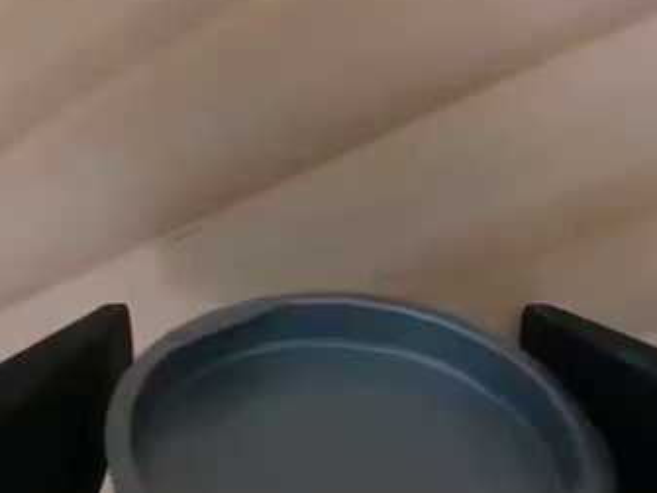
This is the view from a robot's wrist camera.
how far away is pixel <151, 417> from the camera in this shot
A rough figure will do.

9 cm

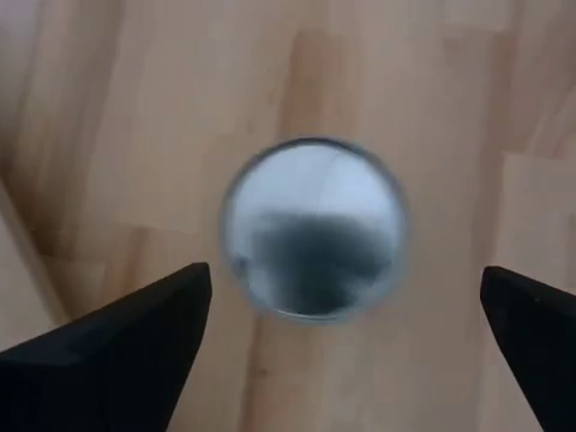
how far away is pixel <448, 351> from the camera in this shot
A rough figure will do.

23 cm

